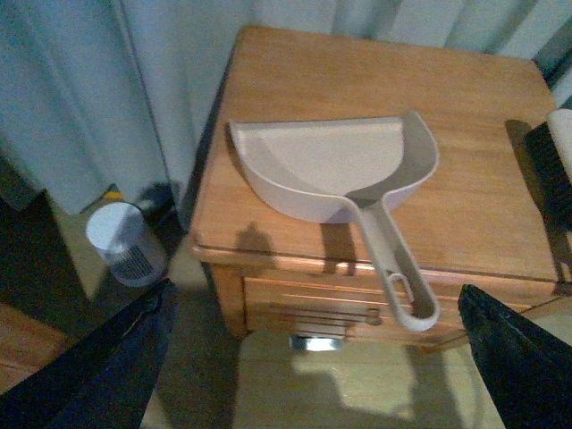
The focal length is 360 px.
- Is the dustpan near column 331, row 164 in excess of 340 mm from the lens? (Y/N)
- Y
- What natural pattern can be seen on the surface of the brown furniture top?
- wood grain
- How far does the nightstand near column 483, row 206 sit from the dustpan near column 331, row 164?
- approx. 183 mm
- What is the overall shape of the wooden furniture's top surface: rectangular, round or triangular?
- rectangular
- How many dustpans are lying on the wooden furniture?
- just one
